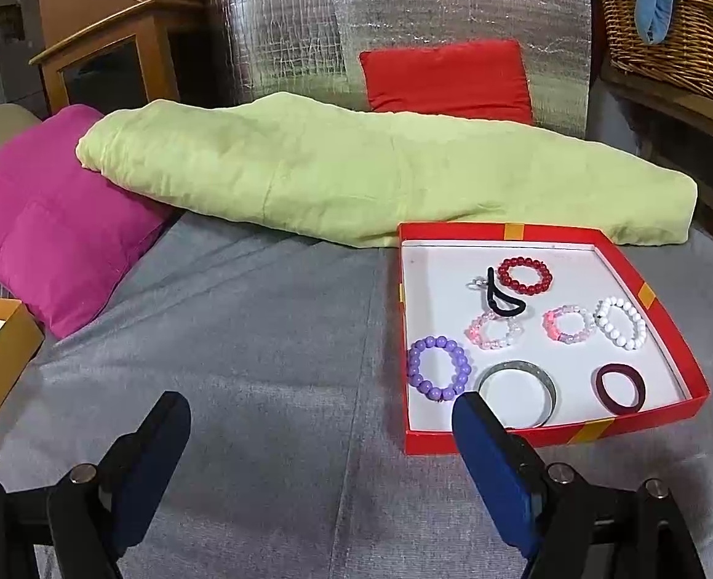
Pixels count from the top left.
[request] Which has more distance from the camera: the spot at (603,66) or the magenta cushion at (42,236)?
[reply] Of the magenta cushion at (42,236) and the spot at (603,66), the more remote from the camera is the spot at (603,66).
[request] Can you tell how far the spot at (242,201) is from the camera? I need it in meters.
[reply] Looking through the camera, the spot at (242,201) is about 0.410 m away.
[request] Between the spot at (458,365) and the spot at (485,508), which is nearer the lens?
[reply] In the depth comparison of the spot at (485,508) and the spot at (458,365), the closer one is the spot at (485,508).
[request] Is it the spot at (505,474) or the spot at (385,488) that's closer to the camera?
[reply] The spot at (505,474) and the spot at (385,488) differ in depth, and the closer of them is the spot at (505,474).
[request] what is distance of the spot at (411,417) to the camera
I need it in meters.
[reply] From the viewpoint of this photo, the spot at (411,417) is 0.257 m away.
